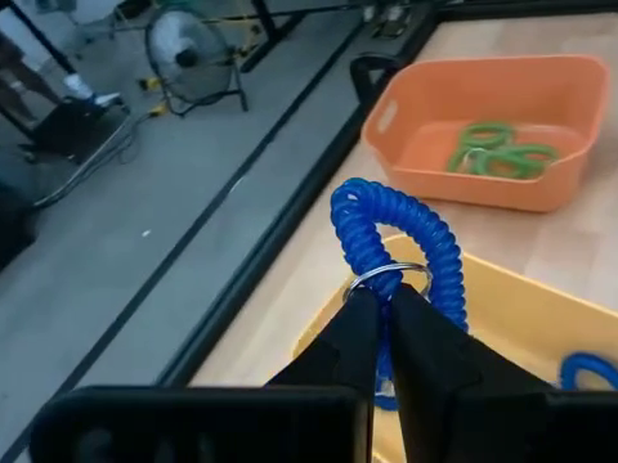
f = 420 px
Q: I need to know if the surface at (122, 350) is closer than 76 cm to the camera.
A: no
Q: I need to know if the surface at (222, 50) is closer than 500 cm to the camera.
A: yes
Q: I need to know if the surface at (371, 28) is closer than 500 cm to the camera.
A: yes
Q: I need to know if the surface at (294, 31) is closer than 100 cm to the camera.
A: no
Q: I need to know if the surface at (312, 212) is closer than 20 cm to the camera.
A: no
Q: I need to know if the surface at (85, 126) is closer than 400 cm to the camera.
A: yes
